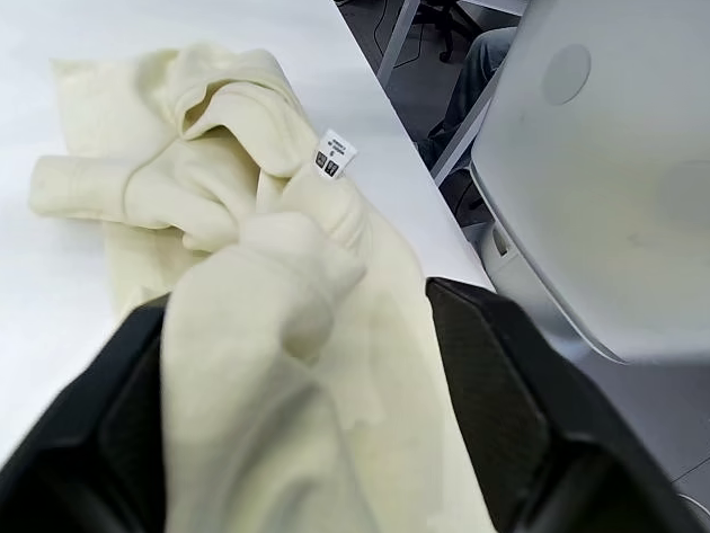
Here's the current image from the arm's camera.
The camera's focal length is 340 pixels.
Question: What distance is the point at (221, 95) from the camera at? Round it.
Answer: Depth: 15 cm.

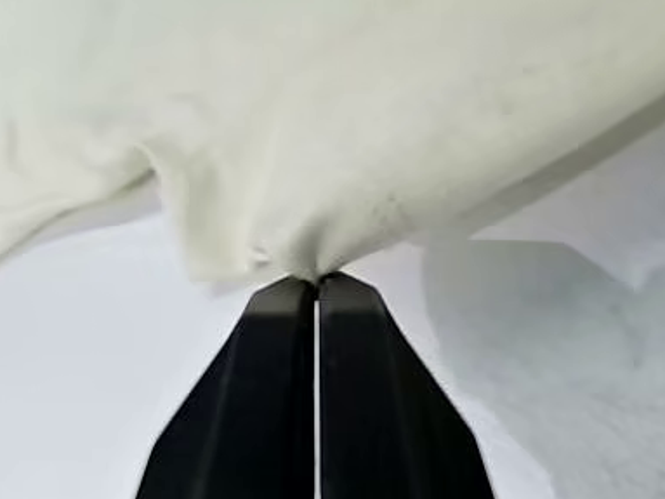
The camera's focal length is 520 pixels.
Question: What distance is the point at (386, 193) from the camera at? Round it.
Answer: Depth: 11 cm.

